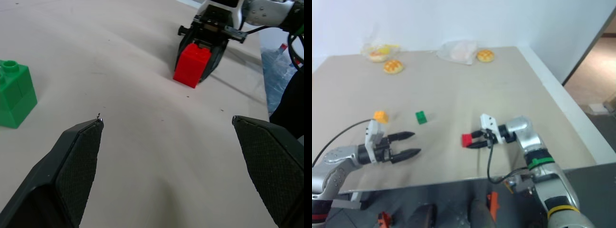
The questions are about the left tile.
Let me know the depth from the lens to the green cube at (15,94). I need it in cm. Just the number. 14.0
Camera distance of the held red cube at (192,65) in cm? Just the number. 22.7
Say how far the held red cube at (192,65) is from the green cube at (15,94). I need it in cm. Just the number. 18.1
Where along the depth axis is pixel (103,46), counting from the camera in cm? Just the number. 27.5
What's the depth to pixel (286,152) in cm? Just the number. 6.3
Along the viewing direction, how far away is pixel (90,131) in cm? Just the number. 8.3
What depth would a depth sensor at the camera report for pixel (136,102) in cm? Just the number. 20.5
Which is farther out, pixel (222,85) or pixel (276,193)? pixel (222,85)
